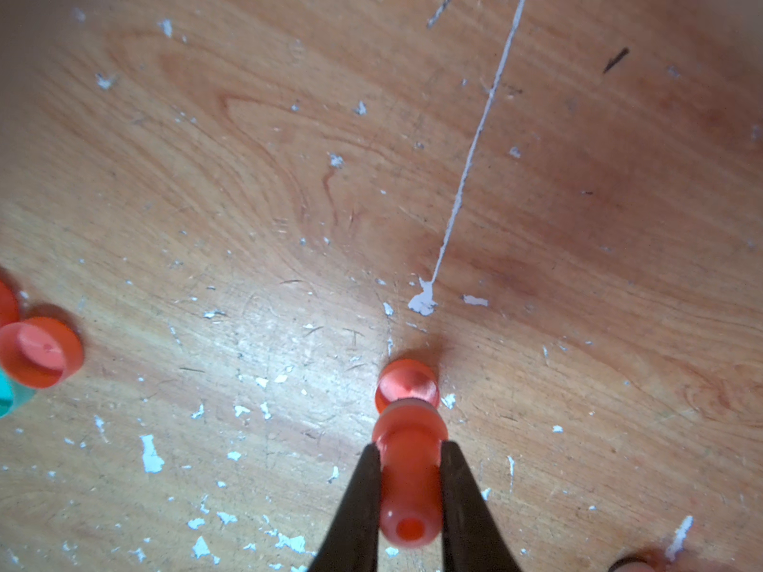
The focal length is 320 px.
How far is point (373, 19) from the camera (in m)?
0.10
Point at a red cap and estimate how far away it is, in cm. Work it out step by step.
Position in the image: (406, 384)
Opposite edges: (377, 386), (437, 383)
Apparent size = sqrt((437 - 377)^2 + (386 - 383)^2) = 60 px
Actual size: about 2.5 cm
Depth = focal length * actual size / apparent size = 320 * 2.5 / 60 = 13.3 cm
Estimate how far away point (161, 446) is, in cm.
14.3
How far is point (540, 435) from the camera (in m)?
0.14
